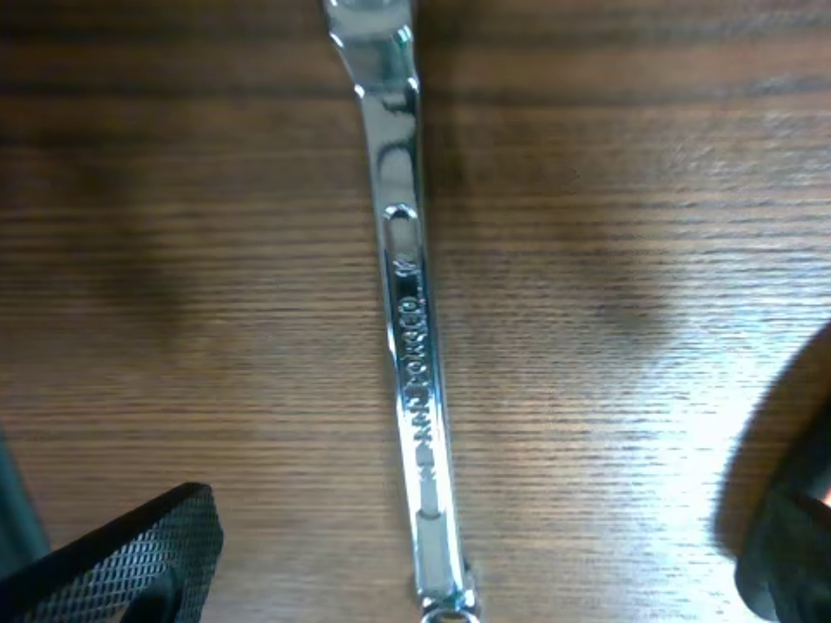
fingertips to the shiny steel wrench @ (367, 26) under 20 cm?
A. No
B. Yes
B. Yes
